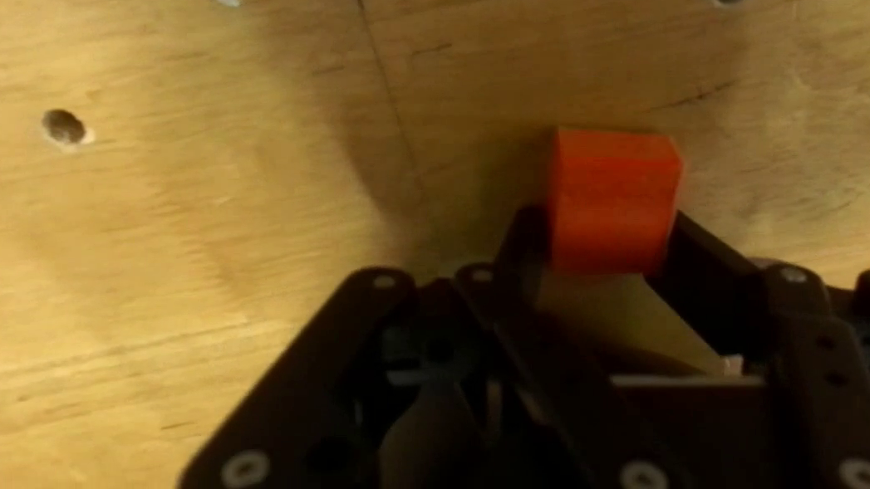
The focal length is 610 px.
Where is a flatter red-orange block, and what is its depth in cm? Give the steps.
Position in the image: (616, 168)
Edge pixels: (609, 273), (619, 132)
Size in the image = √((619 - 609)² + (273 - 132)²) = 141 px
True size ≈ 3.3 cm
Depth = focal length × true size / size in the image = 610 × 3.3 / 141 = 14.3 cm
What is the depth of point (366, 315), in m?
0.108
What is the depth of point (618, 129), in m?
0.150
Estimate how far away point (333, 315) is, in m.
0.109
